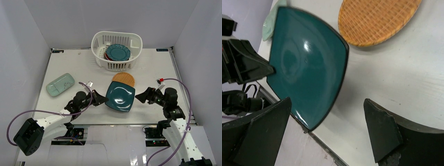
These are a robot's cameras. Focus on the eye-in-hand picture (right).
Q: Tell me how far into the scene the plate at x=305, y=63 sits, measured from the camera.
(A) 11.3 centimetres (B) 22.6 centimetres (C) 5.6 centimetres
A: B
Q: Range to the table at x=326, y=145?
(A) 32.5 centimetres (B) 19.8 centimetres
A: A
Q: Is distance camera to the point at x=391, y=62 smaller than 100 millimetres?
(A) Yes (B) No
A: B
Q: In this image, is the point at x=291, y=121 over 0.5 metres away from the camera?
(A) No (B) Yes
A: A
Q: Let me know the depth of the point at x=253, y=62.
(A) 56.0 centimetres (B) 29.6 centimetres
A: B
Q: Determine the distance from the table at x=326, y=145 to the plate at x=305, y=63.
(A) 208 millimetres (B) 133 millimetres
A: A
